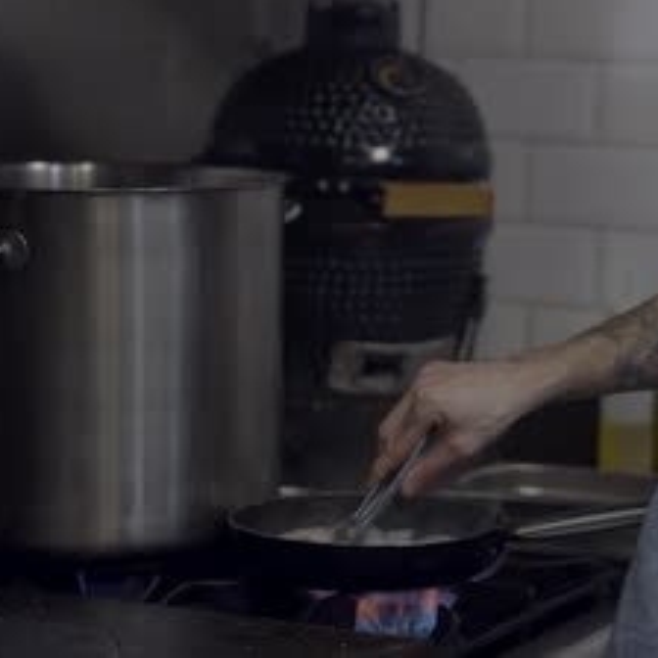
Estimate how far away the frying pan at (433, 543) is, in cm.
178.1
